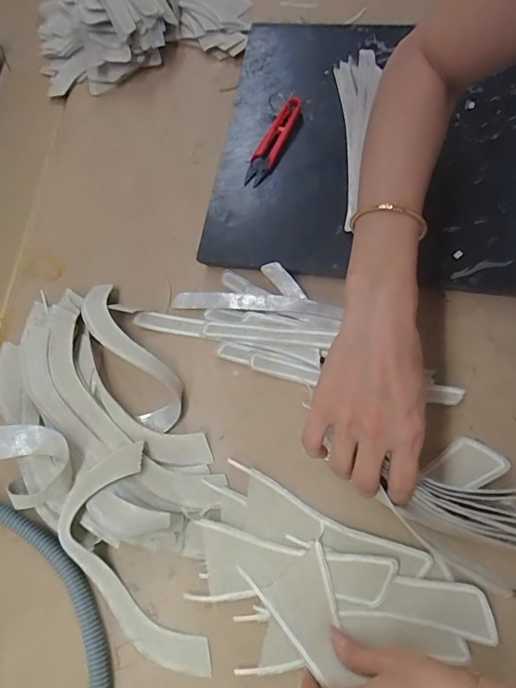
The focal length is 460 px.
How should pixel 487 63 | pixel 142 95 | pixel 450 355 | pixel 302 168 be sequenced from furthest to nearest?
pixel 142 95 > pixel 302 168 > pixel 450 355 > pixel 487 63

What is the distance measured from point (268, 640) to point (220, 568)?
6.6 cm

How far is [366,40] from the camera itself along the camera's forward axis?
1.619 feet

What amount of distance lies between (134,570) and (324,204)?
0.381m

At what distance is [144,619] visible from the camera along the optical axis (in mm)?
387

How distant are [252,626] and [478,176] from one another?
44.8cm

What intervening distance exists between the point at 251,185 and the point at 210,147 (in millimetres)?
93

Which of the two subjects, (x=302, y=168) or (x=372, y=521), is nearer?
(x=372, y=521)

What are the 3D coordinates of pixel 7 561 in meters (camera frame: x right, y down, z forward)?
(-0.229, 0.199, 0.418)

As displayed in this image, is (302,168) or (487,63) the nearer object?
(487,63)

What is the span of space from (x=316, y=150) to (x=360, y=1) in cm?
23.0

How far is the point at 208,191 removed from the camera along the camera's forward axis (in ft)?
1.659

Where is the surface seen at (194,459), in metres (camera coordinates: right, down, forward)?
(-0.058, 0.105, 0.416)

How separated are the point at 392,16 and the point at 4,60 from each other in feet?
1.613

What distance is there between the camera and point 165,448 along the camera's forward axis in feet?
1.378

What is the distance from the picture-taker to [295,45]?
1.668 feet

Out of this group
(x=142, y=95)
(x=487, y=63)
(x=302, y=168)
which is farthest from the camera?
(x=142, y=95)

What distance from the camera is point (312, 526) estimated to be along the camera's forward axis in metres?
0.387

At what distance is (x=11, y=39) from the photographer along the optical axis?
23.98 inches

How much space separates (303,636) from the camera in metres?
0.364

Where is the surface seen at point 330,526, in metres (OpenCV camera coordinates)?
(0.061, 0.154, 0.387)

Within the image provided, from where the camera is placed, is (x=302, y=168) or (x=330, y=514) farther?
(x=302, y=168)

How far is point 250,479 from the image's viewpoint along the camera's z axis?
40.7cm
